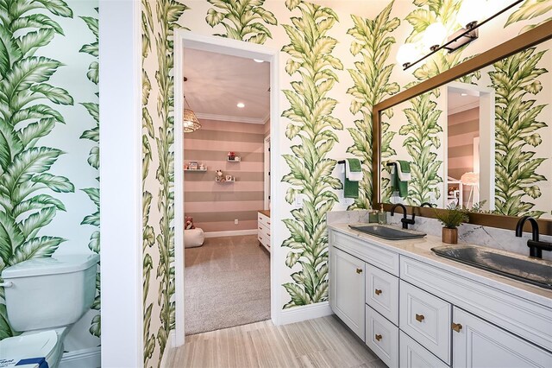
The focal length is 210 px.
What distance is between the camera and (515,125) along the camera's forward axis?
123cm

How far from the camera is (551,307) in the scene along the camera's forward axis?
73cm

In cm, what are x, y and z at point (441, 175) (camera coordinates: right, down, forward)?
(133, -7, 168)

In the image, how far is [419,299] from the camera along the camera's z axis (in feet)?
3.99

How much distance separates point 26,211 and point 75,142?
0.50 m

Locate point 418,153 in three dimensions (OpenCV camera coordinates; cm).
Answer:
(126, -27, 185)

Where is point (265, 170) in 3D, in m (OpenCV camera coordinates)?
(-0.28, -0.35, 5.42)

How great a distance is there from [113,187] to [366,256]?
167 centimetres

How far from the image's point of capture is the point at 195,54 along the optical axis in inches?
104

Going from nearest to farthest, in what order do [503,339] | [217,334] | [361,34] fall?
1. [503,339]
2. [217,334]
3. [361,34]

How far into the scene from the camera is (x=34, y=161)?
1.30 meters

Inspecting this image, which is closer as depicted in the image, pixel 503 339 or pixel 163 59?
pixel 503 339

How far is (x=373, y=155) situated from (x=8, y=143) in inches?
112

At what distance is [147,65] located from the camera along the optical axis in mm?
1157

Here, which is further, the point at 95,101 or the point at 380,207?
the point at 380,207

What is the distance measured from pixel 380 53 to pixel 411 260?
208 cm

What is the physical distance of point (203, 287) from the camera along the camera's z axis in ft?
8.80

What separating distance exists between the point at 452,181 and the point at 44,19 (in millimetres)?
2974

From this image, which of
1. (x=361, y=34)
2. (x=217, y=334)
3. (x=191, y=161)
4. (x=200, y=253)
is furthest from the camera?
(x=191, y=161)

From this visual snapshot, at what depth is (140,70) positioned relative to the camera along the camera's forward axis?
979 millimetres

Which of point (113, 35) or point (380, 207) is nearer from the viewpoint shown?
point (113, 35)

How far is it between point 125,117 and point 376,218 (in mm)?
2170

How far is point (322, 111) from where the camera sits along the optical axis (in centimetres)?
210
